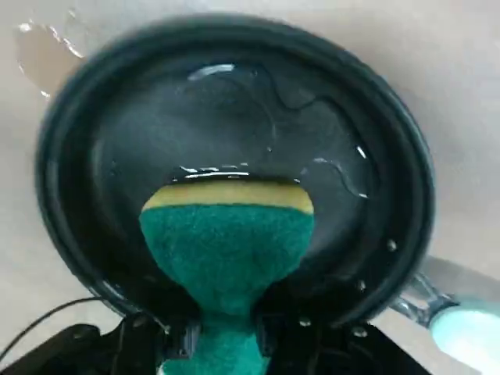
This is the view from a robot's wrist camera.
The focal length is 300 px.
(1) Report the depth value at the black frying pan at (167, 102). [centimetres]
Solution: Its depth is about 12.7 cm.
